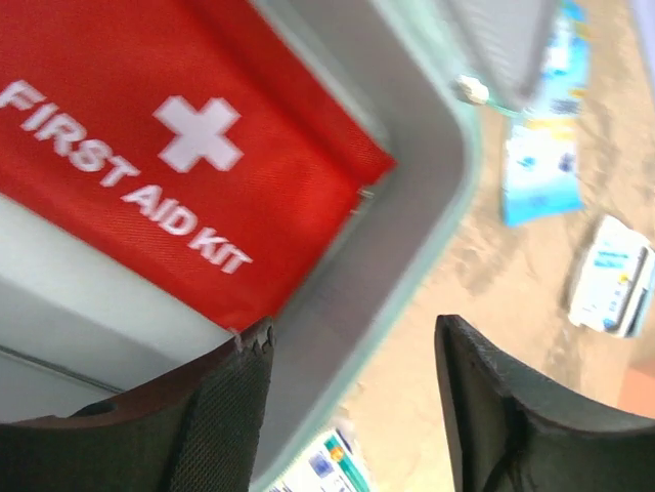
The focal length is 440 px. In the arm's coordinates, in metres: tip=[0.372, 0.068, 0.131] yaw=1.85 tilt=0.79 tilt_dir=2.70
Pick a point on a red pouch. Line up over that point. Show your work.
Red pouch: pixel (142, 118)
Where the gripper would land: (265, 255)
Gap right in the image: about -0.047 m
Gap up in the image: about 0.068 m
Image right, in the arm's axes = (cos(yaw), sin(yaw)) = (cos(1.85), sin(1.85)) = (-0.276, 0.961)
Image up, in the arm's axes = (-sin(yaw), cos(yaw)) = (-0.961, -0.276)
Move = gap right * image right + gap up * image up = -0.047 * (-0.276, 0.961) + 0.068 * (-0.961, -0.276) = (-0.052, -0.064) m
Goal = tip + move = (0.372, 0.068) + (-0.052, -0.064) = (0.320, 0.004) m
Distance to move = sqrt((-0.052)^2 + (-0.064)^2) = 0.082 m
Lined up before moving (within 0.02 m)? 0.082 >= 0.02, so no
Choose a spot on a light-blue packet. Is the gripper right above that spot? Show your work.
Light-blue packet: pixel (540, 183)
Where the gripper would land: (265, 255)
Gap right in the image: about 0.246 m
Gap up in the image: about 0.019 m
Image right, in the arm's axes = (cos(yaw), sin(yaw)) = (cos(1.85), sin(1.85)) = (-0.276, 0.961)
Image up, in the arm's axes = (-sin(yaw), cos(yaw)) = (-0.961, -0.276)
Move = gap right * image right + gap up * image up = 0.246 * (-0.276, 0.961) + 0.019 * (-0.961, -0.276) = (-0.086, 0.231) m
Goal = tip + move = (0.372, 0.068) + (-0.086, 0.231) = (0.286, 0.299) m
Distance to move = sqrt((-0.086)^2 + 0.231^2) = 0.246 m
Lined up (within 0.02 m)? 0.246 >= 0.02, so no
